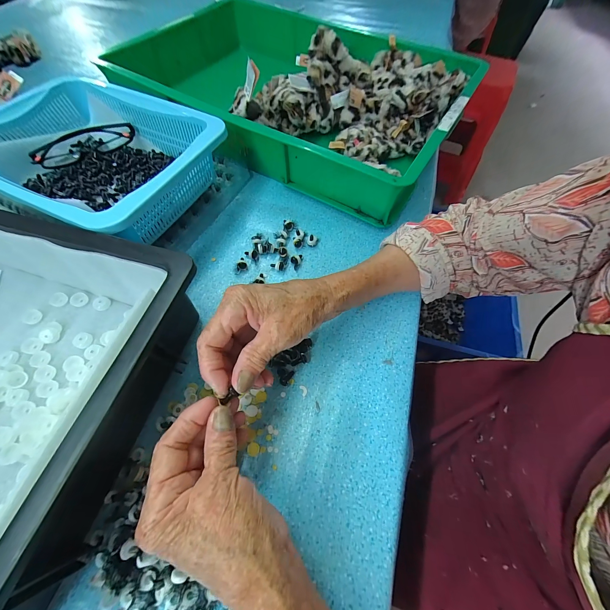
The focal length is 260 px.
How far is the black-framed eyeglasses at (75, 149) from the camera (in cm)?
36.3
